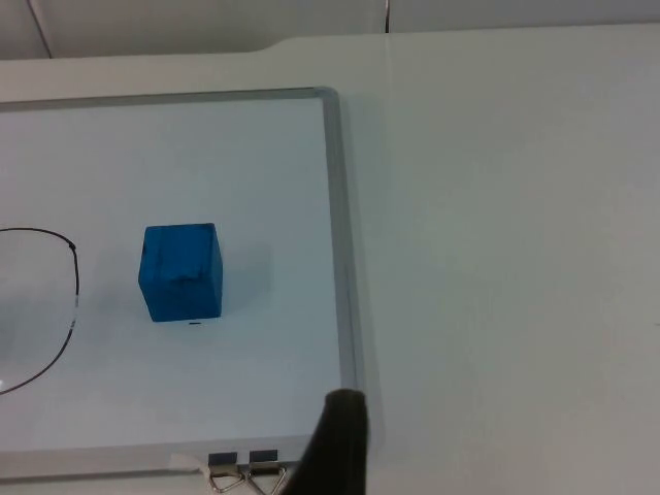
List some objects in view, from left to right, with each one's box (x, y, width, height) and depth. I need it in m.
- whiteboard: [0, 89, 360, 385]; 0.561 m
- blue cube: [138, 224, 85, 98]; 0.416 m

